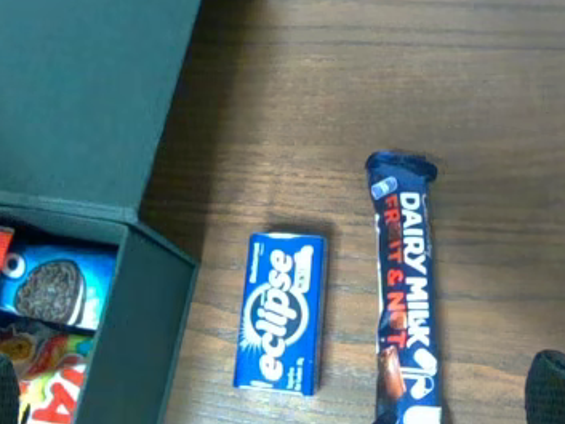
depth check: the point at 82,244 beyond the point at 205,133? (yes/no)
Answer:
No
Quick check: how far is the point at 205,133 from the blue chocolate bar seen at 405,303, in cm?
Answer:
15.9 centimeters
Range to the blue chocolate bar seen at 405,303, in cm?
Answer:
24.1 centimeters
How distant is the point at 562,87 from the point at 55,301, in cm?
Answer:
29.1 centimeters
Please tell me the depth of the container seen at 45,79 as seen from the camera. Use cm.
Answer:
25.4 centimeters
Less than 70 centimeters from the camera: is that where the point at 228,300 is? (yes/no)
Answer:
Yes
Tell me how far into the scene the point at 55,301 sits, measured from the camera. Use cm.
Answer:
25.7 centimeters
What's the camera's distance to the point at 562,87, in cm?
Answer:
28.5 centimeters
